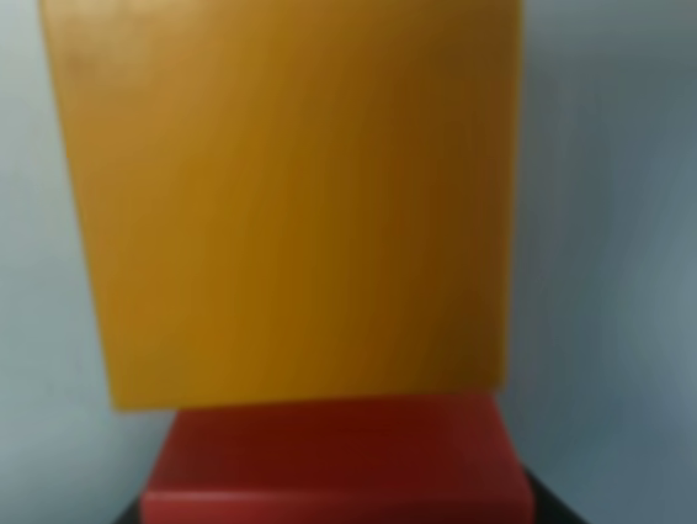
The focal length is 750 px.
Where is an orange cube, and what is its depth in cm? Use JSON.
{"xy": [291, 197], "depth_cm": 7.2}
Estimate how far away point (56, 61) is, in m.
0.07
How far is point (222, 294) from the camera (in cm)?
7.5
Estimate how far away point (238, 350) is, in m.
0.08
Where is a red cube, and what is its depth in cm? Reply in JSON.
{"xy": [334, 493], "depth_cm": 8.7}
